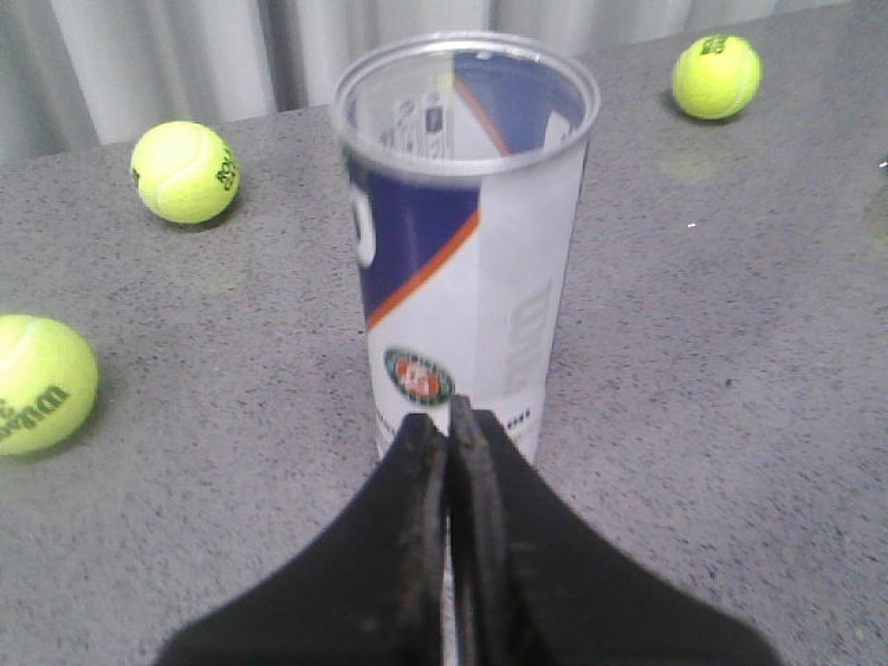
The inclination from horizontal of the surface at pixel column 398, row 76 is 72°.
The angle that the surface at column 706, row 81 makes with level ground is 77°.
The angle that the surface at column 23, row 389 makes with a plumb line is 41°.
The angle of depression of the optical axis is 47°.
